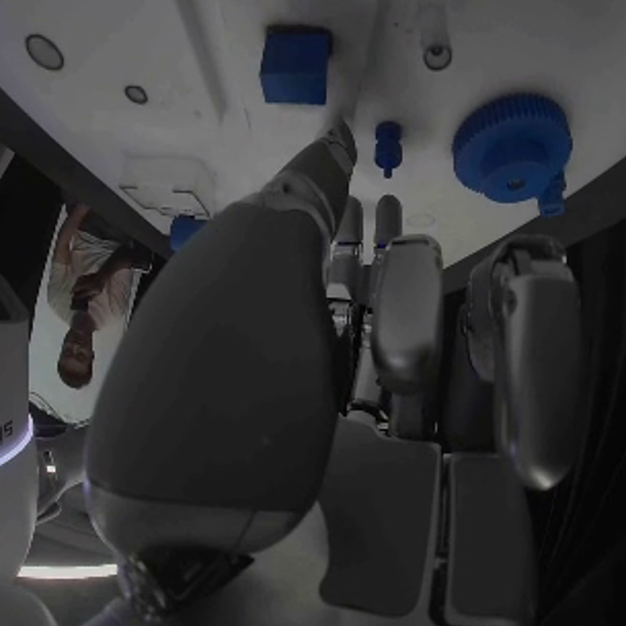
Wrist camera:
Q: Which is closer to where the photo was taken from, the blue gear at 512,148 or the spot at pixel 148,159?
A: The blue gear at 512,148
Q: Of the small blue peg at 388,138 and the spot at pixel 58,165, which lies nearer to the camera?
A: The small blue peg at 388,138
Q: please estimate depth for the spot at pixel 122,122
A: 117 mm
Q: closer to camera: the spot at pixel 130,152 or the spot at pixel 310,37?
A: The spot at pixel 310,37
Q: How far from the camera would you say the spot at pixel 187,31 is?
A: 71 mm
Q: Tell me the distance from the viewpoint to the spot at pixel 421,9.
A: 64 mm
